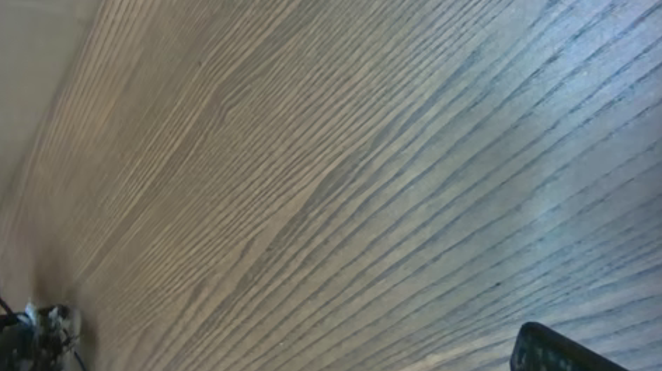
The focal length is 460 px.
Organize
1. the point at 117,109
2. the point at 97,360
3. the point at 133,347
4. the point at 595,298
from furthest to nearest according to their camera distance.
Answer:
the point at 97,360 → the point at 133,347 → the point at 117,109 → the point at 595,298

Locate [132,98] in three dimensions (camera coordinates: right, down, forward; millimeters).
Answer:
(-171, -75, 377)

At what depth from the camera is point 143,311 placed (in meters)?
0.41

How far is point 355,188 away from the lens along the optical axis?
0.895 feet

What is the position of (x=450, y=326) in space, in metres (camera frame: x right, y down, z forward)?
(0.064, 0.077, 0.253)

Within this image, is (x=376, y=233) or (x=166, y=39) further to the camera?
(x=166, y=39)

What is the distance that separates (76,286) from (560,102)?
0.49 meters

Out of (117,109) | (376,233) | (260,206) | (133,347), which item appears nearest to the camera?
(376,233)

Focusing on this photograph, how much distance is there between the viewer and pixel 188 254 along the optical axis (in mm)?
365

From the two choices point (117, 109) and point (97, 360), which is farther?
point (97, 360)

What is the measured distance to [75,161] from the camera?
44.3cm

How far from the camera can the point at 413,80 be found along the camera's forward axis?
245 mm

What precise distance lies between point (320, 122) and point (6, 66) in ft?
1.04

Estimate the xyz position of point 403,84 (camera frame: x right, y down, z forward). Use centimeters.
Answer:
(3.8, -5.5, 24.8)

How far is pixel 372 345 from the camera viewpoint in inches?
11.12

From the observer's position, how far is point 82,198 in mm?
446

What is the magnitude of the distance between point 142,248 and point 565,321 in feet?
1.09

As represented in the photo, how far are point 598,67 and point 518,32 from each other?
0.04 m

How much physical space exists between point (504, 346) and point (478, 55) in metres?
0.15

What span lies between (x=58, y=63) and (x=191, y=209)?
0.22 metres

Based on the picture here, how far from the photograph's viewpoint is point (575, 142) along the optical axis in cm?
21.0

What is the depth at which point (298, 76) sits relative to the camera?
0.931ft

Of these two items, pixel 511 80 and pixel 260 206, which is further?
pixel 260 206
